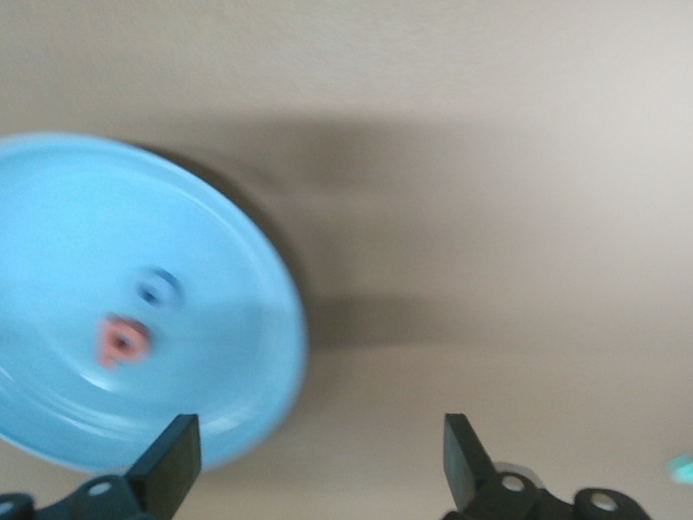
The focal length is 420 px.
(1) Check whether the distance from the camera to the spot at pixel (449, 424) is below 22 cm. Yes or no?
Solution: Yes
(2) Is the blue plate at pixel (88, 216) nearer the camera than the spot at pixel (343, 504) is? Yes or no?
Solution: Yes
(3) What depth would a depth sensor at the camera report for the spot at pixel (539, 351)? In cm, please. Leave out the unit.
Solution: 26
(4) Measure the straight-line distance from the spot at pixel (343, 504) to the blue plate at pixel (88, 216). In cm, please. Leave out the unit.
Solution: 25
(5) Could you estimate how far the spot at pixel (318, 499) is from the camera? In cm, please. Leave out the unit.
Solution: 30
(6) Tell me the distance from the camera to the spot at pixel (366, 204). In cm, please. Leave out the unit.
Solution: 22
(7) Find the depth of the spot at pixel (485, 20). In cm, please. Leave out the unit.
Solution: 19
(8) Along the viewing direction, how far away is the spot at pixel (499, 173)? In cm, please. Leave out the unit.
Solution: 22
